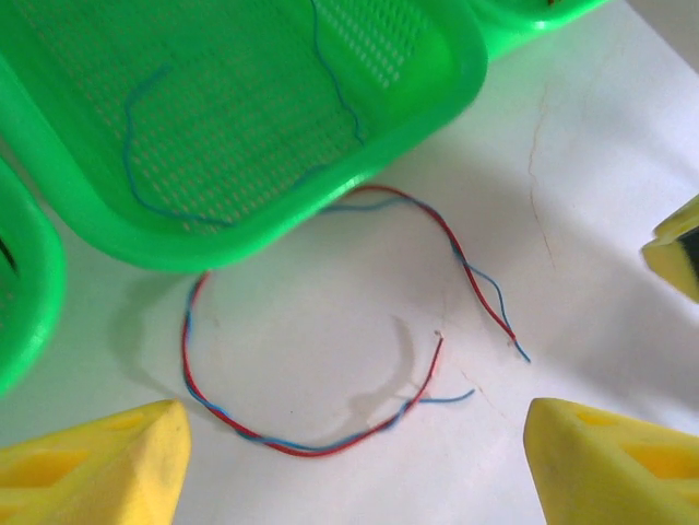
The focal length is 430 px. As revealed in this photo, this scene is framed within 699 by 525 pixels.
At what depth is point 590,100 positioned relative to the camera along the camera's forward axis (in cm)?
41.5

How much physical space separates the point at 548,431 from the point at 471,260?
0.840ft

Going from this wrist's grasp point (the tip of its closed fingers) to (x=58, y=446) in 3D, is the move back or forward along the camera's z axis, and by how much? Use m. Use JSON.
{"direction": "back", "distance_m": 0.021}

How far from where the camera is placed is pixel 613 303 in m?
0.352

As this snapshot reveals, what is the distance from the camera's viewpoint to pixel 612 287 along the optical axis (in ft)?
1.168

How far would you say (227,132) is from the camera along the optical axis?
12.37 inches

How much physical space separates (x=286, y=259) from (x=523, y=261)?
18.8 centimetres

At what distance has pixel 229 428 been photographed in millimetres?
261

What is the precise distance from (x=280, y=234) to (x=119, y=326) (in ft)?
0.436

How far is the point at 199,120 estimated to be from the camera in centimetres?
31.2

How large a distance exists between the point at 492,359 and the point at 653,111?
0.326 metres

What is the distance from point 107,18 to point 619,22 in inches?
19.69

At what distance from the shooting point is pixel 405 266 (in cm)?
31.8

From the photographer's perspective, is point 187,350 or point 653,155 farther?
point 653,155

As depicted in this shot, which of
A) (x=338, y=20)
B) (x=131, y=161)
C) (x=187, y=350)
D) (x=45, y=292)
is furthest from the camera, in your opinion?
(x=338, y=20)

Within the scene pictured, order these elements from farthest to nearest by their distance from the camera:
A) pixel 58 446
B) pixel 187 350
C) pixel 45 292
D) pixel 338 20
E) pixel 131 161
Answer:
pixel 338 20 → pixel 131 161 → pixel 187 350 → pixel 45 292 → pixel 58 446

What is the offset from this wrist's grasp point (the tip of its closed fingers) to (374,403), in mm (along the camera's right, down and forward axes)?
(14, 59, 191)

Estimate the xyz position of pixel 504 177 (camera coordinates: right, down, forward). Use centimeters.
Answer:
(13.0, -7.1, 36.3)

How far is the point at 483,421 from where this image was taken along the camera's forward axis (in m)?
0.298

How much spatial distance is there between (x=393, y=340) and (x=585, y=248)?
19.2 cm

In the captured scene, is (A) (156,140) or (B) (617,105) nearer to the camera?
(A) (156,140)

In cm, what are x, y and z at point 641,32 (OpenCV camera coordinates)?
(31.8, -25.0, 46.4)

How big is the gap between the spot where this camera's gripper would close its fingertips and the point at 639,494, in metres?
0.052

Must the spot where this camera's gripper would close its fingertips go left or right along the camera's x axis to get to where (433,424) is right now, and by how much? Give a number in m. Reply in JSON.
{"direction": "right", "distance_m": 0.054}

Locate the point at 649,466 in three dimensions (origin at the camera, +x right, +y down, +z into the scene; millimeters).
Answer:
(50, 34, 72)

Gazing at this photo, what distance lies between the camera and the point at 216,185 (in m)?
0.301
